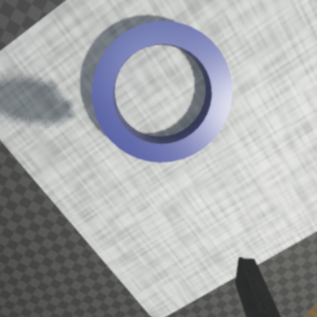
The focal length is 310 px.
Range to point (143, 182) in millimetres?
283 millimetres
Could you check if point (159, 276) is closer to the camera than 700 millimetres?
yes
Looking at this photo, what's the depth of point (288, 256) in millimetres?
319 millimetres
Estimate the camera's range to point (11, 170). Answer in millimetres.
272 millimetres
